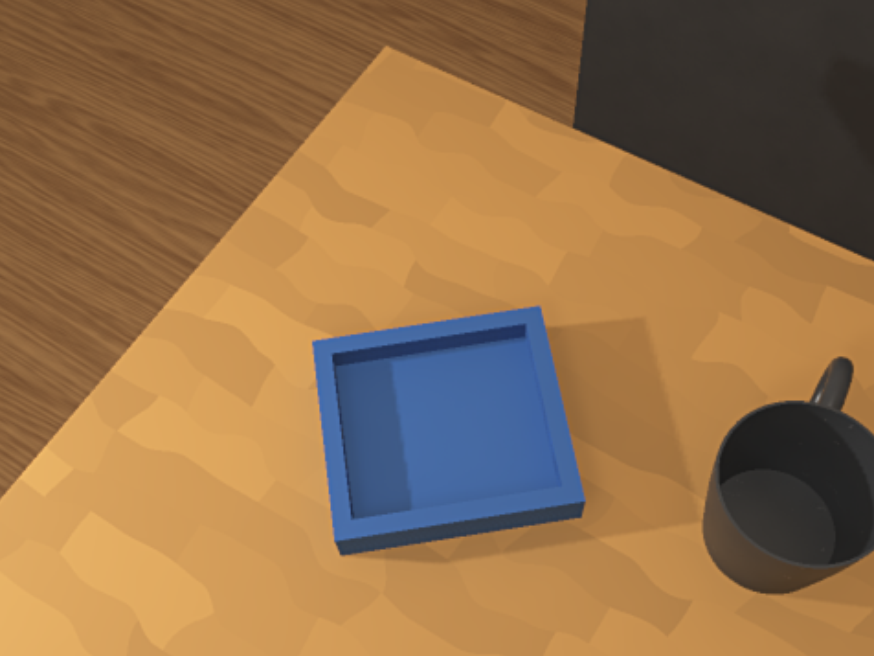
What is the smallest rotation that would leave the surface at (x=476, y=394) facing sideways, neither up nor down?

About 90°.

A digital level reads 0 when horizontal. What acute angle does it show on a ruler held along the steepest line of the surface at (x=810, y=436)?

About 84°.

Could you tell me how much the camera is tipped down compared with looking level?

About 59°.

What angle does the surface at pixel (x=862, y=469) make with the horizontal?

About 84°.

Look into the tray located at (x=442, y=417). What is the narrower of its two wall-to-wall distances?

About 86 millimetres.

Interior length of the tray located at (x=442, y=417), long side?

About 96 millimetres.

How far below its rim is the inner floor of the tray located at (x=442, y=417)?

About 13 millimetres.

